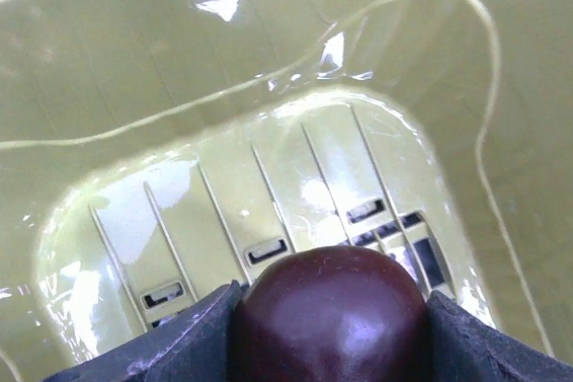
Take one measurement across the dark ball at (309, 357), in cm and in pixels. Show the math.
Real size ~ 5.6 cm
Opposite edges: (228, 357), (430, 357)
Size in the image = 430 - 228 = 202 px
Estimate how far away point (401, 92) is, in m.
0.249
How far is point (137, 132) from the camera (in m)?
0.214
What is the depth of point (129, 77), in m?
0.165
